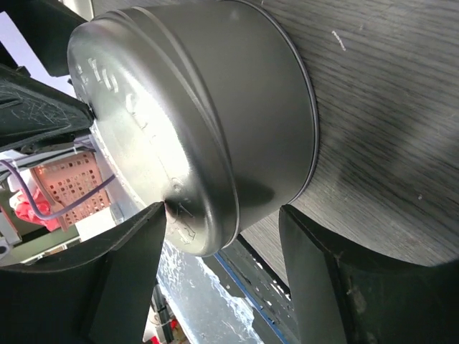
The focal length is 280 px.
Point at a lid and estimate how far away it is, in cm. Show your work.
Pixel: (156, 134)
Edges: (101, 16), (217, 248)
Span in the image = √((217 − 101)² + (248 − 16)²) = 259 px
Real span ≈ 11.4 cm
Distance from the camera = focal length × real span ÷ span in the image = 280 × 11.4 ÷ 259 = 12.3 cm
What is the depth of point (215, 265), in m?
0.330
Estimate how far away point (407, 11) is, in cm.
9.1
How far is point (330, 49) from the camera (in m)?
0.117
